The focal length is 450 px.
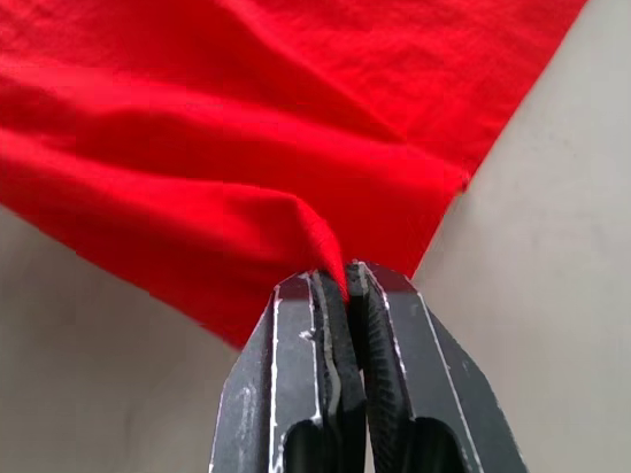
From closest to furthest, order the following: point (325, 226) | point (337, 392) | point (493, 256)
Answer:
point (337, 392) < point (325, 226) < point (493, 256)

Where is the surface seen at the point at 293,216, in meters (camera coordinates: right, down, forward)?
(-0.005, -0.005, 0.109)

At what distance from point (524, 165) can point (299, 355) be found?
0.463ft

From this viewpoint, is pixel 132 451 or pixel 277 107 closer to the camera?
pixel 132 451

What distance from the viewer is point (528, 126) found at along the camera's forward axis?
178mm

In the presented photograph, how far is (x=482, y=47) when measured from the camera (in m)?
0.182

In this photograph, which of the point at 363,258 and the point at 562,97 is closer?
the point at 363,258

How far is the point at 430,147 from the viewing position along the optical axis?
0.161 metres

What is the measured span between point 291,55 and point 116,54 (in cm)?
6.6

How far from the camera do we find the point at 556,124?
18.2 cm

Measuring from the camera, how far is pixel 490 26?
187 millimetres

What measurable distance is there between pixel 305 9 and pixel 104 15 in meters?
0.079

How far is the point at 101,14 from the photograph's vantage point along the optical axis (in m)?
0.170

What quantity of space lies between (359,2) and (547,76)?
0.277 ft

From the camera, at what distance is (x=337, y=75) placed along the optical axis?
0.168 m

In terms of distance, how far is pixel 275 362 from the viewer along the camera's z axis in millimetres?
62

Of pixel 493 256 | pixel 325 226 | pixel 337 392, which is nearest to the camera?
pixel 337 392

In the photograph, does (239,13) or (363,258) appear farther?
(239,13)

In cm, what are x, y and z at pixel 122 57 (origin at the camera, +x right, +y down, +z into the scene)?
(-7.3, -6.7, 16.4)

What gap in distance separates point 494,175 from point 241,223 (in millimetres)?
102

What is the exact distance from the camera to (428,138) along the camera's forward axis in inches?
6.41

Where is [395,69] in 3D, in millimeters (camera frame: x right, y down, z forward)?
(31, -65, 174)

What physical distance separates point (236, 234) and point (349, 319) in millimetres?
38
